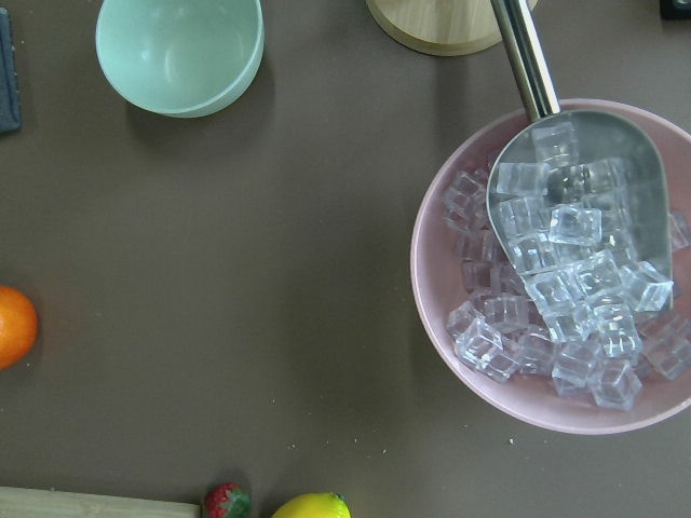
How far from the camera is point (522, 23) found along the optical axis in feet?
0.911

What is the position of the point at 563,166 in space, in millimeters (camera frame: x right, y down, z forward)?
(134, -56, 309)

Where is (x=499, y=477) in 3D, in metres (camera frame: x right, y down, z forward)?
(0.118, 0.170, 0.385)

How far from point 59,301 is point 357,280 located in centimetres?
26.5

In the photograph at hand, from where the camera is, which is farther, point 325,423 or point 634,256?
point 325,423

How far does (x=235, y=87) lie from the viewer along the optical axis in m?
0.380

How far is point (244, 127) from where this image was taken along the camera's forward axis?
0.430m

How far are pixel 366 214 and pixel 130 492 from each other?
0.307 meters

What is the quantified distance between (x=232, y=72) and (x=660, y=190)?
33.4 centimetres

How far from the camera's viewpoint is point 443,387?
395 millimetres

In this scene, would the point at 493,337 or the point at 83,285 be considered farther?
the point at 83,285

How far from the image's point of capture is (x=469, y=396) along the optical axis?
392 mm

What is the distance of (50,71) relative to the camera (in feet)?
1.504

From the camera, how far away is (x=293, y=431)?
1.336 feet

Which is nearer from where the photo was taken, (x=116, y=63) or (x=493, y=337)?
(x=493, y=337)

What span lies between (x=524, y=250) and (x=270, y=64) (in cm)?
26.9

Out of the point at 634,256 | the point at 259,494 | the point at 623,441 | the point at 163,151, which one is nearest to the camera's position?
the point at 634,256

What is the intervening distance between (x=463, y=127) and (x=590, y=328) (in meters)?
0.188

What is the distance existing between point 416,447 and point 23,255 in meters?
0.382

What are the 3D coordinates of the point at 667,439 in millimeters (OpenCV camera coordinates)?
(241, 137, 373)

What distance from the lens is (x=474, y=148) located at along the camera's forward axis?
1.026 ft

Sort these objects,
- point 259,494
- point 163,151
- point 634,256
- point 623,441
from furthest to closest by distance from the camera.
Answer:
1. point 163,151
2. point 259,494
3. point 623,441
4. point 634,256

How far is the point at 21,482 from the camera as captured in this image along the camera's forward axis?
17.01 inches
